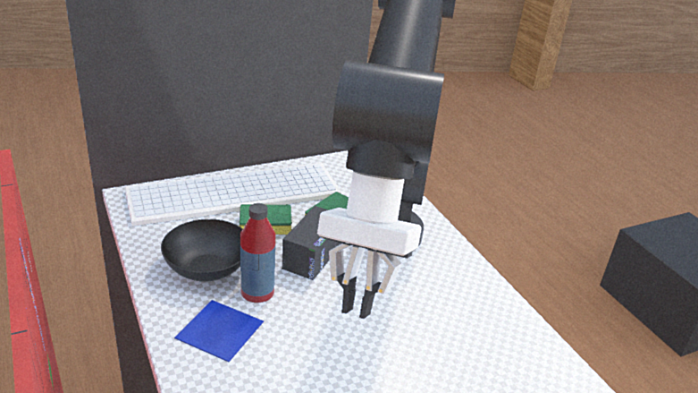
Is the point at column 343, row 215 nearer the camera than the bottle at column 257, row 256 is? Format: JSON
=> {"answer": true}
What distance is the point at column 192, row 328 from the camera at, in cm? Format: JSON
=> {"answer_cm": 108.6}
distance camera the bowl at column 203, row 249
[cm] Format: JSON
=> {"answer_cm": 125.2}
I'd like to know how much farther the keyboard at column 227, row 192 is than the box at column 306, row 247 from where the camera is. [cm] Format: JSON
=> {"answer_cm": 22.5}
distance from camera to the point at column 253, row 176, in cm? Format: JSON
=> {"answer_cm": 146.1}
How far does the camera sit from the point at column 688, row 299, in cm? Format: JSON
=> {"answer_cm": 227.9}
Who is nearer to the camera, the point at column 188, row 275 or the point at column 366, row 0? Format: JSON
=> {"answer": "point at column 188, row 275"}
